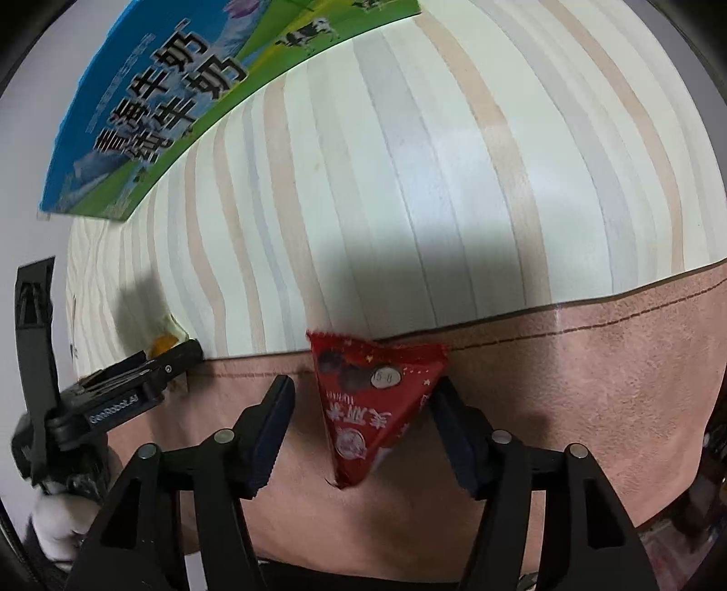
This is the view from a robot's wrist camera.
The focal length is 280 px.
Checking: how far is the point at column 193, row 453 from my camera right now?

2.6 in

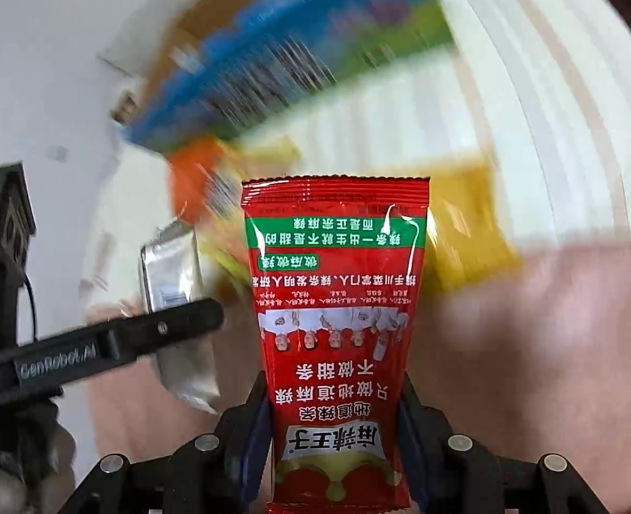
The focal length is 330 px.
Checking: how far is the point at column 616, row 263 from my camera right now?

5.2 in

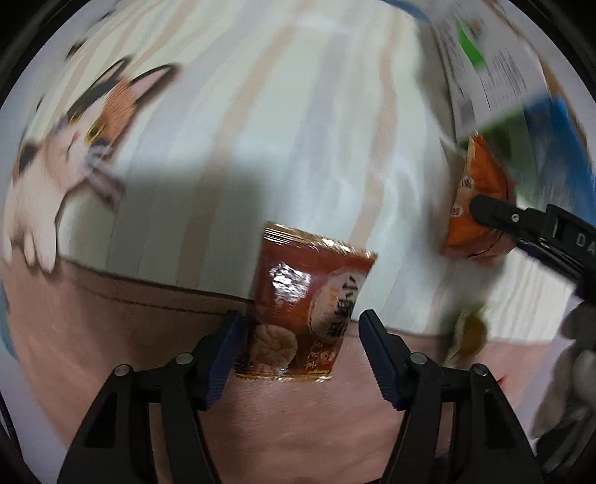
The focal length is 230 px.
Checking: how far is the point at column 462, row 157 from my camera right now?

5.6 in

